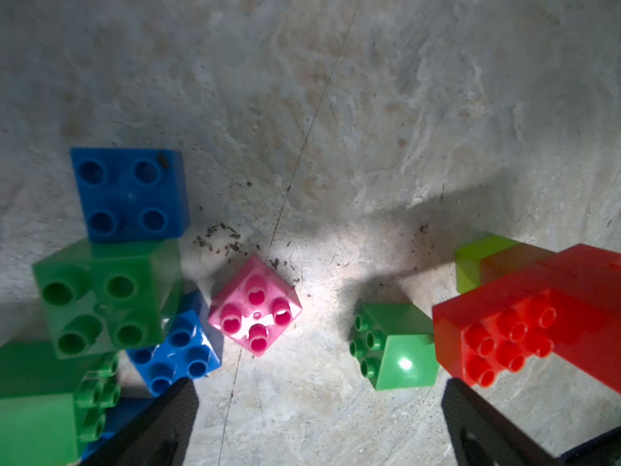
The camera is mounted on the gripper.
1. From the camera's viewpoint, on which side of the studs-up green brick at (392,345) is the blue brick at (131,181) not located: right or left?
right
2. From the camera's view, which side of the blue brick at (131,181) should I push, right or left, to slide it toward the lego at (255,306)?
left
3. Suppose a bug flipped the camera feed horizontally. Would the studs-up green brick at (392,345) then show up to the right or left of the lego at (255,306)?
left
